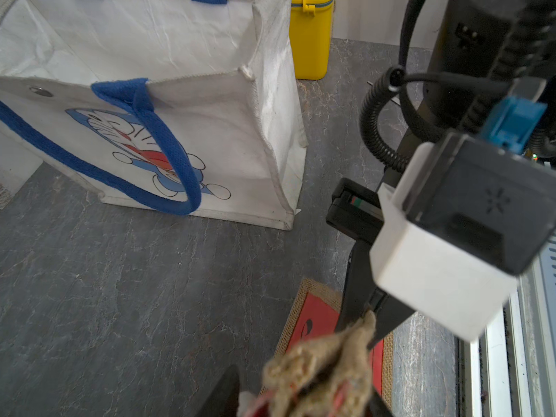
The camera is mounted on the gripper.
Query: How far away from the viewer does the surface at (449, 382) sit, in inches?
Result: 9.7 in.
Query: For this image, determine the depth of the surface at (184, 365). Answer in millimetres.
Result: 292 mm.
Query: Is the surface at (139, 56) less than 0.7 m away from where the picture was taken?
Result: Yes.
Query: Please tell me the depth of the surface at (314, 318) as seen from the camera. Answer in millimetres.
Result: 283 mm.
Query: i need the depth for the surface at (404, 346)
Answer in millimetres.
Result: 264 mm.
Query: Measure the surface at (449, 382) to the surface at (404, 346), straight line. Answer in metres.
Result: 0.055 m.
